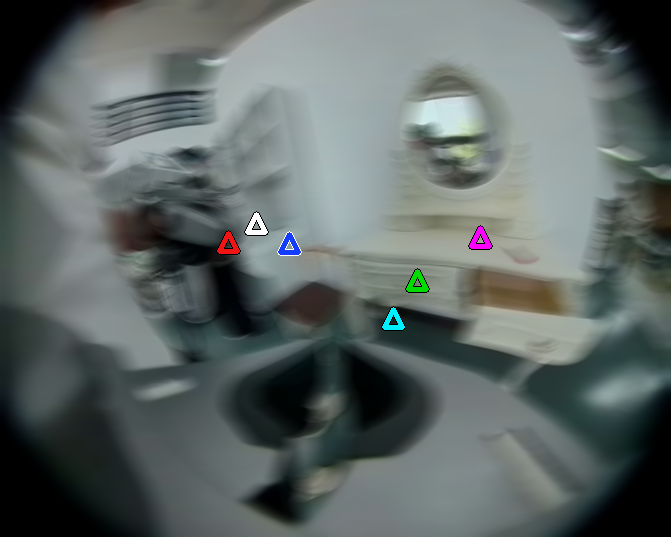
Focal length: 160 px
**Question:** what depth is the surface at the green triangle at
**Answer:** 0.545 m

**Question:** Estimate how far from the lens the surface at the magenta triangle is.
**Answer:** 0.538 m

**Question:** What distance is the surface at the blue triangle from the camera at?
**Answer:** 1.119 m

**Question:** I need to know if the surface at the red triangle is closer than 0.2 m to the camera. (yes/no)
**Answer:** yes

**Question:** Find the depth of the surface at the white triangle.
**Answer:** 1.557 m

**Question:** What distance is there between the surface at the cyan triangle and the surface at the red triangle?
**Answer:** 1.335 m

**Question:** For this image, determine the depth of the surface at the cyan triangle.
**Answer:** 1.249 m

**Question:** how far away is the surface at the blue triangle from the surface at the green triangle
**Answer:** 0.883 m

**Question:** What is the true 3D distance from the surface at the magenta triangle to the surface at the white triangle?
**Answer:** 1.821 m

